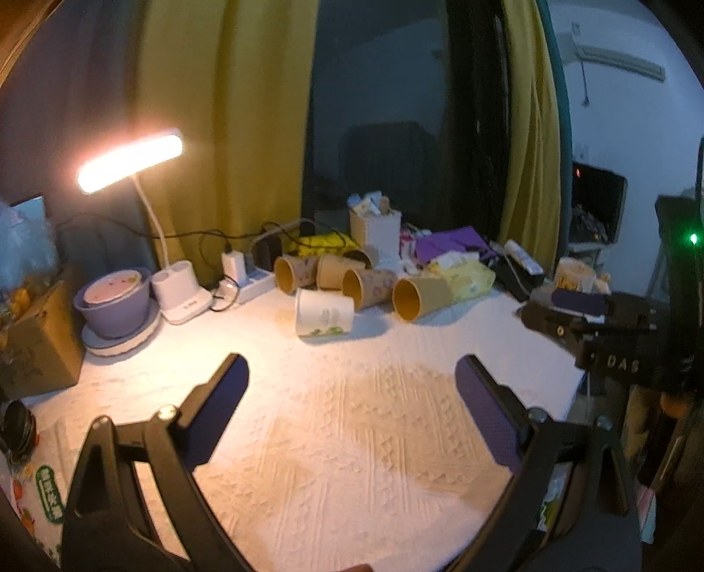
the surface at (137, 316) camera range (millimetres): 341
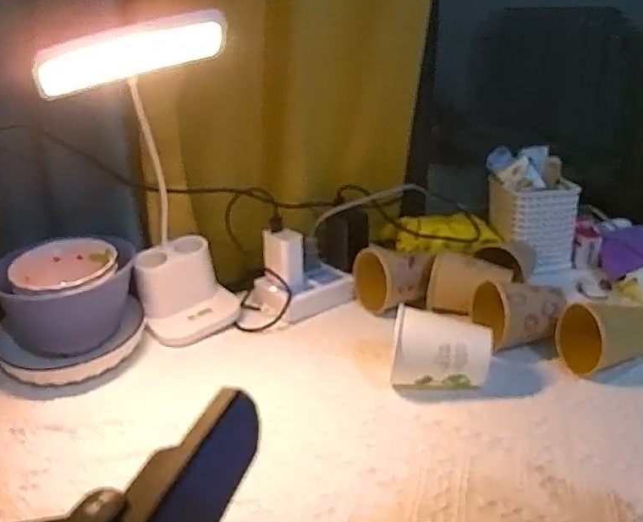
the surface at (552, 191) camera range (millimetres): 600
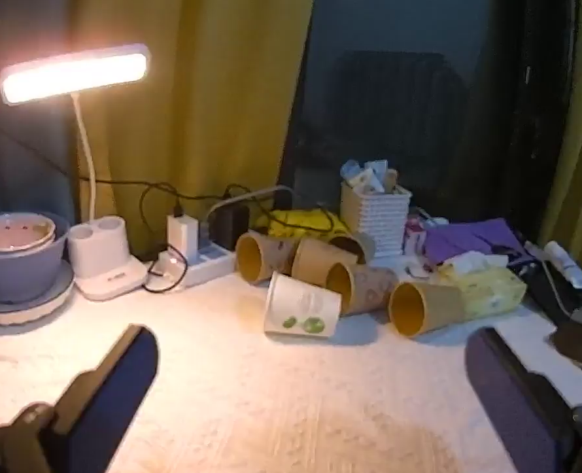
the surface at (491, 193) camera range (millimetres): 1173
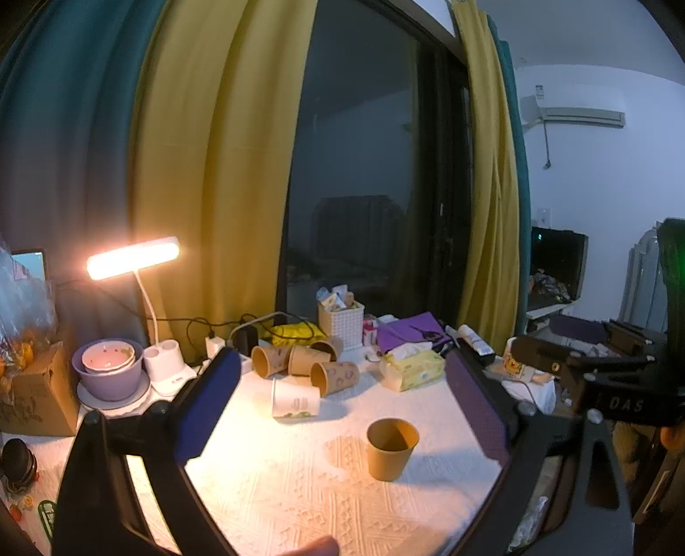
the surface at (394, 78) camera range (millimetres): 1025
